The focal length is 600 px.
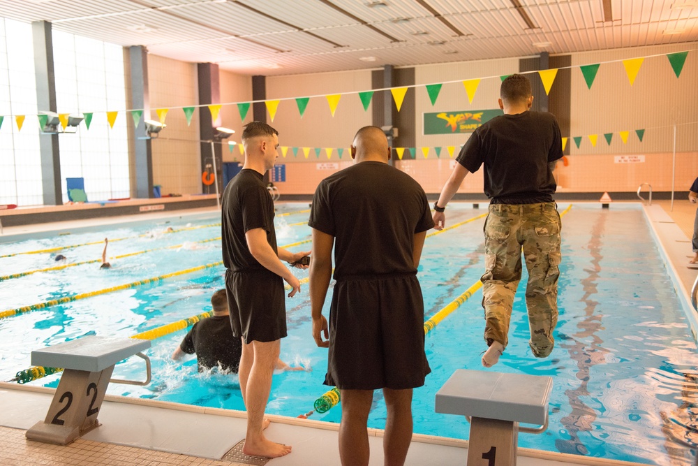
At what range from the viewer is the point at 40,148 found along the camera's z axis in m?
16.1

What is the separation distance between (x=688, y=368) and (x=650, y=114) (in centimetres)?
1846

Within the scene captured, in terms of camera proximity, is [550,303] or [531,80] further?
[531,80]

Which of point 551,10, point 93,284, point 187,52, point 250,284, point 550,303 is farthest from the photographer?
point 187,52

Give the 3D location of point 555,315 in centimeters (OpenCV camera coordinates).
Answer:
(121, 48, 348)

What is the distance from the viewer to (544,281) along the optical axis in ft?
11.4

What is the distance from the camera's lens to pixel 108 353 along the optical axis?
308cm

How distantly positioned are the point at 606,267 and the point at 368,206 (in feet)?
26.6

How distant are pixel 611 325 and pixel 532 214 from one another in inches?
140

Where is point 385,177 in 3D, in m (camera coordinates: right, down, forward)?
(0.14, -0.22, 2.32)

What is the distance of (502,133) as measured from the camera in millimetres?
3367

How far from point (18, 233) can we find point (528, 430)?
12.9 metres

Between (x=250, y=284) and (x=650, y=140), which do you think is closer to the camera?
(x=250, y=284)

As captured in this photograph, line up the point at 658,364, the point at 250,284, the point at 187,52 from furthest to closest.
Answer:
the point at 187,52 > the point at 658,364 > the point at 250,284

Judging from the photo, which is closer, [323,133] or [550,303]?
[550,303]

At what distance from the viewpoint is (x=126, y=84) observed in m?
19.3

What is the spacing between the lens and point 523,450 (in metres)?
2.78

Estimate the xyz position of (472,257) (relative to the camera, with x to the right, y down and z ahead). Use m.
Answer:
(2.25, 0.45, 10.89)

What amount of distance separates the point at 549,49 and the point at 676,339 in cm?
1689

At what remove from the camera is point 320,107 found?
25422 millimetres

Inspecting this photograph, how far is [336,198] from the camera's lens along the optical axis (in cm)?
230

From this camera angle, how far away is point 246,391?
298cm

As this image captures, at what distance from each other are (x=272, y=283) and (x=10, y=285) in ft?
23.3
